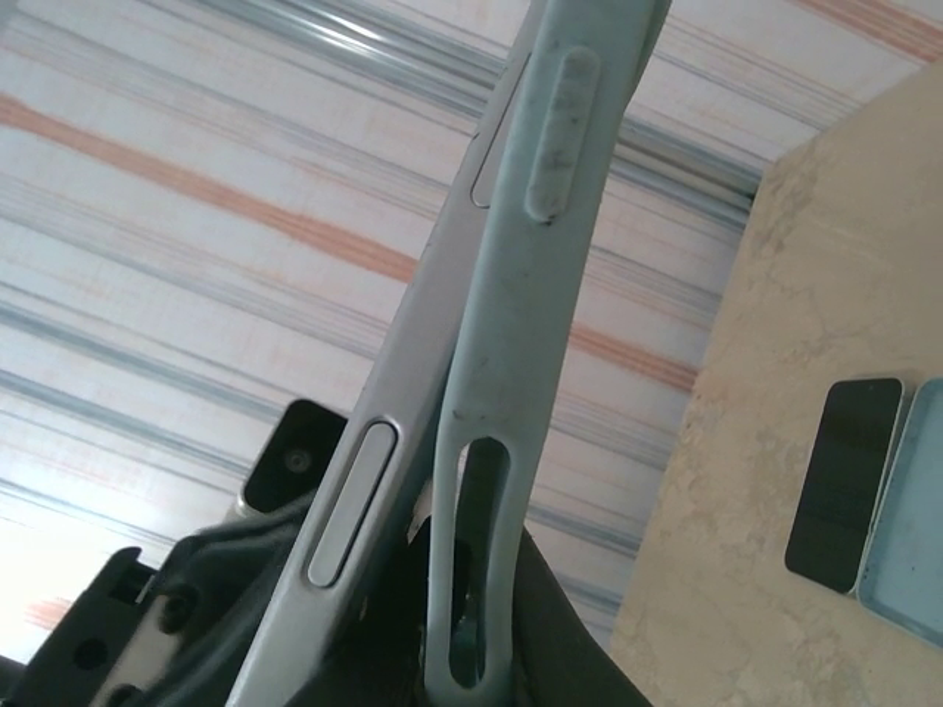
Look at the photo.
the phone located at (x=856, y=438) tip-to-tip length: 14.5 centimeters
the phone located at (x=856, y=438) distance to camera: 39.8 centimeters
